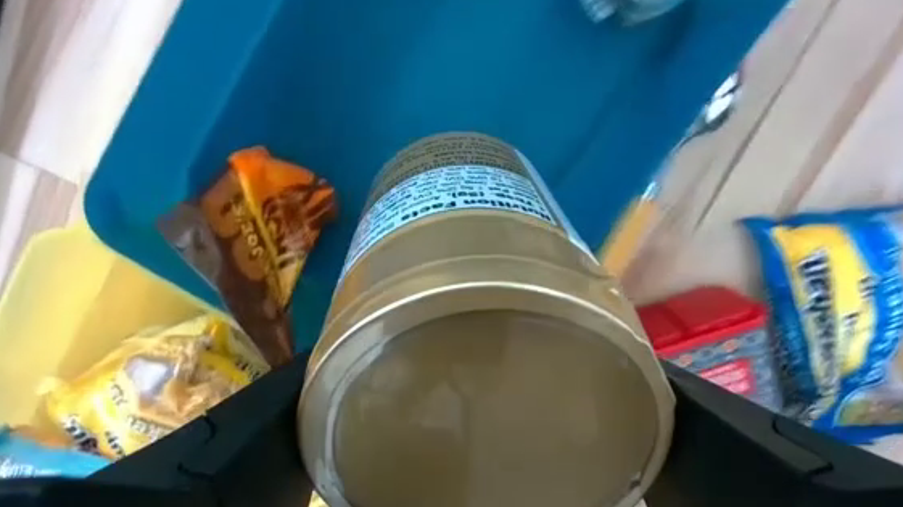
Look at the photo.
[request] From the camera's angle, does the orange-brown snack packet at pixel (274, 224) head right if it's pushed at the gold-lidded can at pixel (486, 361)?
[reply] yes
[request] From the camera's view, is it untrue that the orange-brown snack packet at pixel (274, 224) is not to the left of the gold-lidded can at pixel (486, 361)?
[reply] yes
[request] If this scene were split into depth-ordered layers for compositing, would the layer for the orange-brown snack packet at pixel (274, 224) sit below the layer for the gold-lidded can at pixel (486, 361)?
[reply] yes
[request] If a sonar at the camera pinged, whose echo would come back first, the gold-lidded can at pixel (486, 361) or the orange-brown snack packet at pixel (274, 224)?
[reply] the gold-lidded can
